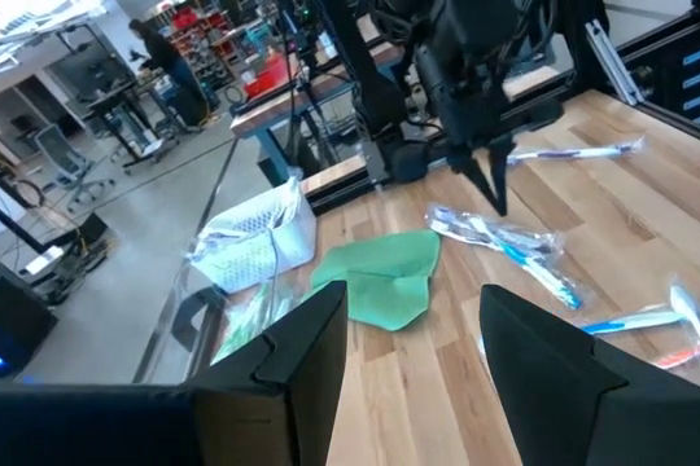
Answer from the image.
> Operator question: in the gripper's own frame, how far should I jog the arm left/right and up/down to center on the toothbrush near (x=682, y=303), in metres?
Right 0.252m, down 0.122m.
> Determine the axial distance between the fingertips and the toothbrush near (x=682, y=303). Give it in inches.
8.7in.
